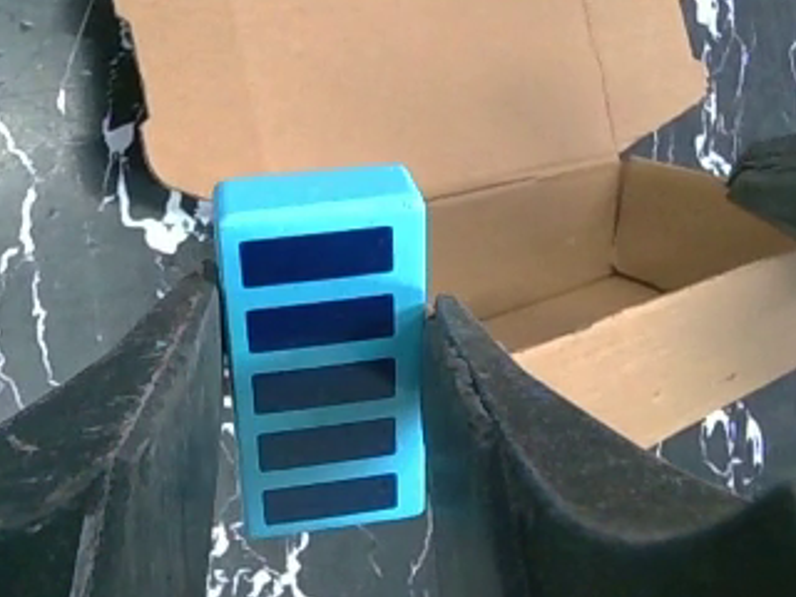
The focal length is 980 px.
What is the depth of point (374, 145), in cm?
33.2
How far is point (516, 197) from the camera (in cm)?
37.3
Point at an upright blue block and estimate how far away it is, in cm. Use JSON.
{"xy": [324, 419], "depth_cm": 14.8}
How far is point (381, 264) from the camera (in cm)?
14.2
